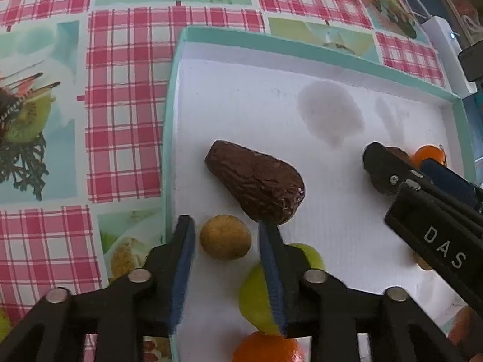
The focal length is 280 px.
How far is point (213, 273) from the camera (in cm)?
13.8
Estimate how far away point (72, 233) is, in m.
0.127
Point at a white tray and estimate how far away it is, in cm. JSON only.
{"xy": [242, 88], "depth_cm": 16.9}
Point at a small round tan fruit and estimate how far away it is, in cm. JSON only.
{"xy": [225, 237], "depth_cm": 12.8}
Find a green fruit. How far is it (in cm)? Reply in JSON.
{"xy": [255, 308], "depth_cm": 11.2}
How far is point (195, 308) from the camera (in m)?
0.131
